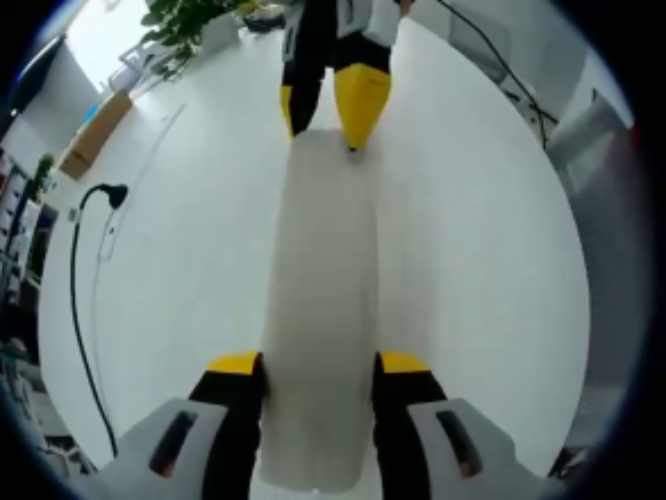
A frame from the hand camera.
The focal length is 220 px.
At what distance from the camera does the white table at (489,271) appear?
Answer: 13.0 centimetres
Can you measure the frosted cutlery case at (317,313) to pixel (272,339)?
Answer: 2.7 centimetres
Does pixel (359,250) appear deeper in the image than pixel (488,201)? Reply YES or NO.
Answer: NO
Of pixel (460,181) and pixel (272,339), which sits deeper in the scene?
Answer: Pixel (460,181)
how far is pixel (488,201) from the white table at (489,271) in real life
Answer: 6.3 centimetres
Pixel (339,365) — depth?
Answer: 9.1 centimetres
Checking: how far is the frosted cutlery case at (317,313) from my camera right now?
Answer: 9.8 centimetres
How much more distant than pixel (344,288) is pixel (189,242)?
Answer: 6.1 centimetres
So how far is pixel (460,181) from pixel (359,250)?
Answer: 12.5 centimetres
